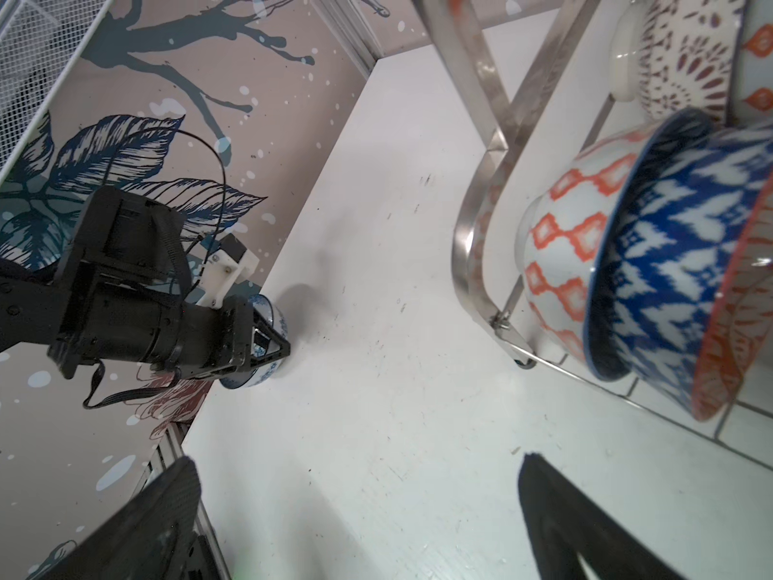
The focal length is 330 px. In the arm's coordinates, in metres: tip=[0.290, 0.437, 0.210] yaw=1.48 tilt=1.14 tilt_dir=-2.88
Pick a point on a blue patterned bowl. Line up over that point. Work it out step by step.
Blue patterned bowl: at (681, 224)
Going straight down, the gripper lands at: (525, 487)
Error right in the image ≈ 0.101 m
Error up in the image ≈ 0.065 m
Image right, in the arm's axes = (cos(yaw), sin(yaw)) = (cos(1.48), sin(1.48)) = (0.091, 0.996)
Image up, in the arm's axes = (-sin(yaw), cos(yaw)) = (-0.996, 0.091)
Move = error right · image right + error up · image up = 0.101 · (0.091, 0.996) + 0.065 · (-0.996, 0.091) = (-0.056, 0.107) m
Goal = tip + move = (0.290, 0.437) + (-0.056, 0.107) = (0.234, 0.544) m
Length of the move = √((-0.056)² + 0.107²) = 0.121 m
Lined up already (within 0.02 m)? 0.121 ≥ 0.02, so no
